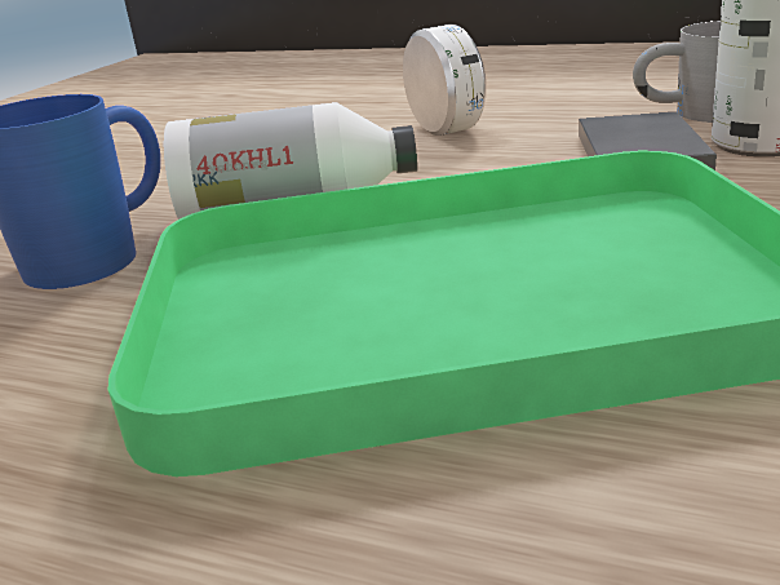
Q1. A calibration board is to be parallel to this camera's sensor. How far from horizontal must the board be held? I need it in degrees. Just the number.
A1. 63

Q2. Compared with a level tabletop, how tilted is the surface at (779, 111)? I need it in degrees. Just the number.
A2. 90

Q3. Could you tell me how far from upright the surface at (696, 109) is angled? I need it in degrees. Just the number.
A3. 1

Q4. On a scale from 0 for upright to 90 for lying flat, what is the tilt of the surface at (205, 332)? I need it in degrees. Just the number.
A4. 90

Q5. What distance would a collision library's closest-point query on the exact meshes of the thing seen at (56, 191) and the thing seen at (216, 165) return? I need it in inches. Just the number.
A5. 0.5

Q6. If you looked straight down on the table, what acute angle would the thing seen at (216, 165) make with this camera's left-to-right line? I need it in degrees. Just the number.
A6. 5

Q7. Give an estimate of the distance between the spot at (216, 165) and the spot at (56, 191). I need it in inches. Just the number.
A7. 3.5

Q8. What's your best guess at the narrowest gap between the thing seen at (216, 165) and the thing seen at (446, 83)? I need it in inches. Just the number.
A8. 4.0

